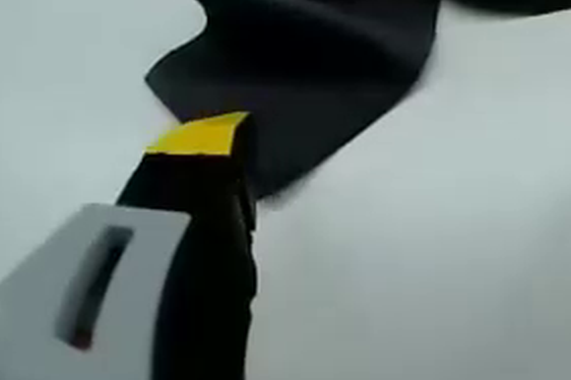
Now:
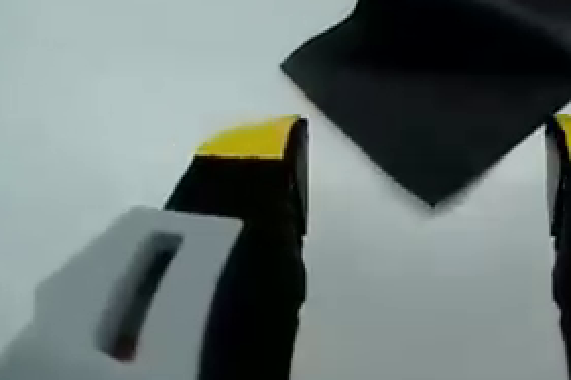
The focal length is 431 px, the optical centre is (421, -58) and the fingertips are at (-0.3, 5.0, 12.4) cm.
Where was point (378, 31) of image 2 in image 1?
[224, 45]
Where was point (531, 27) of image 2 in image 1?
[356, 33]
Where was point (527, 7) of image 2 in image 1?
[354, 13]
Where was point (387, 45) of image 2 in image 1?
[234, 57]
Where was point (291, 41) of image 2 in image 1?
[159, 58]
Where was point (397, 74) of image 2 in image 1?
[240, 82]
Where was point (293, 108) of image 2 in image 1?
[157, 118]
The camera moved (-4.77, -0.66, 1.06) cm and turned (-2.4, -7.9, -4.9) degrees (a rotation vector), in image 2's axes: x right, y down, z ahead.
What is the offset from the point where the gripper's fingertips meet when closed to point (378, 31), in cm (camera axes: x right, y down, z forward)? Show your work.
In image 1: (224, 45)
Lens distortion: too large to triangulate
Depth: about 17.0 cm
Right of the camera = (x - centre x) * depth / focal length = (378 - 421) * 17.0 / 431 = -1.7 cm
Down from the camera = (y - centre y) * depth / focal length = (31 - (-58)) * 17.0 / 431 = 3.5 cm
From the fingertips = (right, down, depth) - fingertips = (-1.7, 3.5, 17.0) - (-0.3, 5.0, 12.4) = (-1.4, -1.5, 4.6) cm
Would the fingertips close on that exact spot? no
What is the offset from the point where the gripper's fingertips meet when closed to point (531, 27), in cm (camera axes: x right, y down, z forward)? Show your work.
In image 1: (356, 33)
Lens distortion: small
Without the rotation = (356, 33) rotated by (2.4, 7.9, 4.9) degrees = (410, 10)
Disparity in x = 410 - 531 = -121 px
Pixels from centre = 410 - 421 = -11 px
Depth = (focal length * move right - pixels from centre * move ahead) / disparity = (431 * (-4.77) - (-11) * 1.06) / (-121) = (-2055.87 - (-11.66)) / (-121) = -2044.21 / (-121) = 16.9 cm
Right of the camera: about 4.5 cm
Down from the camera: about 3.5 cm
From the fingertips = (right, down, depth) - fingertips = (4.5, 3.5, 16.9) - (-0.3, 5.0, 12.4) = (4.8, -1.5, 4.5) cm
Would the fingertips close on that exact spot? no
